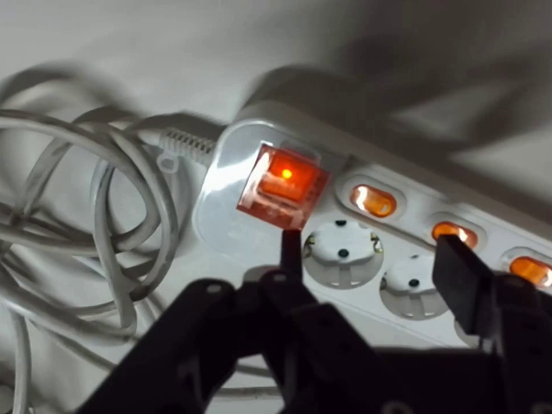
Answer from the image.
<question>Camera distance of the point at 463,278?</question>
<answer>0.138 meters.</answer>
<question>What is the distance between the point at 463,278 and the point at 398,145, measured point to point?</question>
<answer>0.099 meters.</answer>
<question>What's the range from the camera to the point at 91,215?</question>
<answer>0.255 meters.</answer>
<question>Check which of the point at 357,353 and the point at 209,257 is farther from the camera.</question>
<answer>The point at 209,257.</answer>
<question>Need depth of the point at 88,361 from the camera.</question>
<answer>0.280 meters.</answer>
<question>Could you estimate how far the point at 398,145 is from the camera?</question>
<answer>0.220 meters.</answer>
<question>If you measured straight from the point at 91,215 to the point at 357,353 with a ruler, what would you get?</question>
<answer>0.213 meters.</answer>
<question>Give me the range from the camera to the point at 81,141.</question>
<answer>0.208 meters.</answer>
